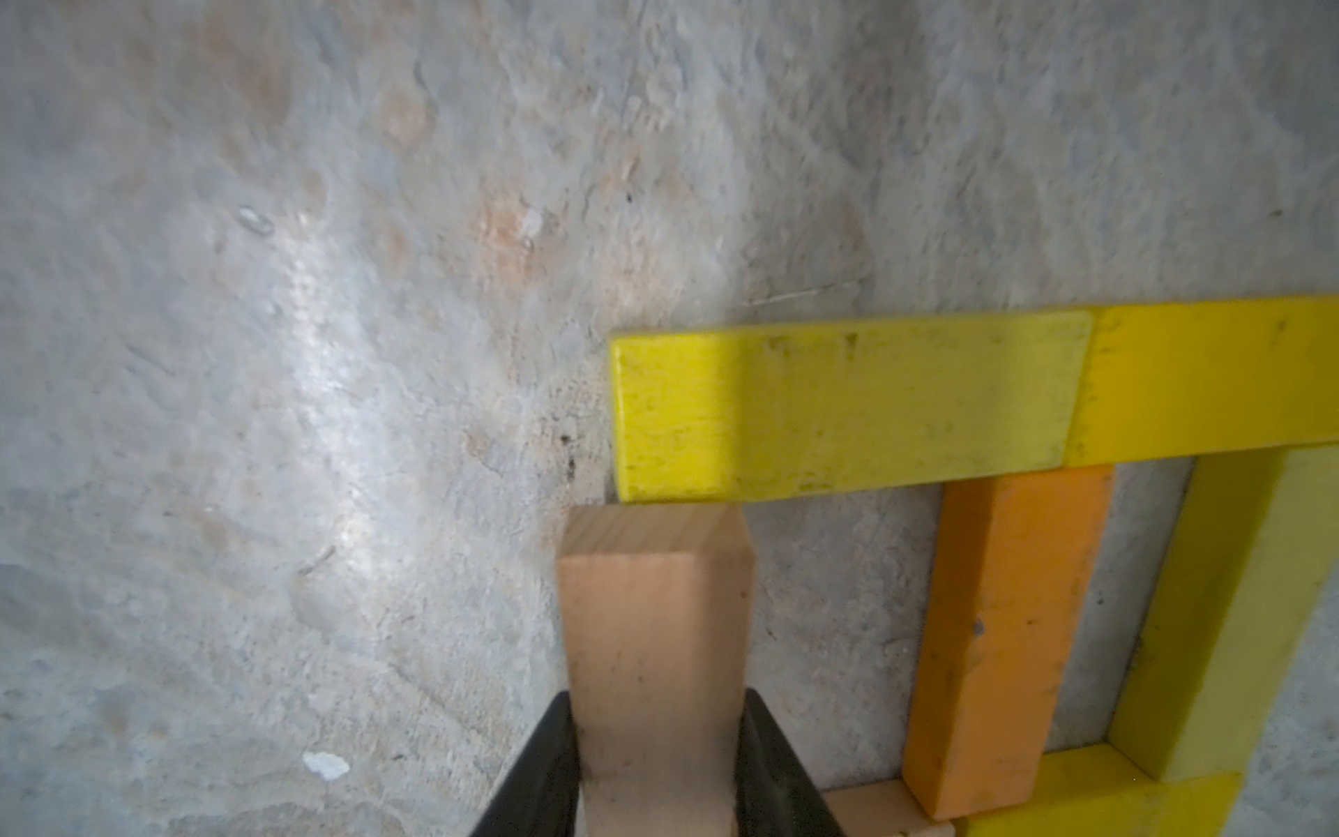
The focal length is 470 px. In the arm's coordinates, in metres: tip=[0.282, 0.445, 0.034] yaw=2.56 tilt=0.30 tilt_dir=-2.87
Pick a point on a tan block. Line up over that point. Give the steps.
Tan block: pixel (652, 623)
Going straight down, the gripper lands at: (651, 711)
Error right in the picture ≈ -0.003 m
Error up in the picture ≈ 0.027 m
Picture right, in the arm's axes = (cos(yaw), sin(yaw)) = (cos(2.56), sin(2.56)) = (-0.836, 0.549)
Picture up, in the arm's axes = (-sin(yaw), cos(yaw)) = (-0.549, -0.836)
Move = error right · picture right + error up · picture up = -0.003 · (-0.836, 0.549) + 0.027 · (-0.549, -0.836) = (-0.012, -0.024) m
Goal = tip + move = (0.282, 0.445) + (-0.012, -0.024) = (0.270, 0.421) m
Length of the move = √((-0.012)² + (-0.024)²) = 0.027 m
Lined up before moving (within 0.02 m)? 0.027 ≥ 0.02, so no
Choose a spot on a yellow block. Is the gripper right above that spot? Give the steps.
Yellow block: pixel (841, 404)
Going straight down, the gripper lands at: (651, 711)
Error right in the picture ≈ 0.034 m
Error up in the picture ≈ 0.058 m
Picture right, in the arm's axes = (cos(yaw), sin(yaw)) = (cos(2.56), sin(2.56)) = (-0.836, 0.549)
Picture up, in the arm's axes = (-sin(yaw), cos(yaw)) = (-0.549, -0.836)
Move = error right · picture right + error up · picture up = 0.034 · (-0.836, 0.549) + 0.058 · (-0.549, -0.836) = (-0.060, -0.030) m
Goal = tip + move = (0.282, 0.445) + (-0.060, -0.030) = (0.222, 0.415) m
Length of the move = √((-0.060)² + (-0.030)²) = 0.067 m
Lined up (within 0.02 m)? 0.067 ≥ 0.02, so no
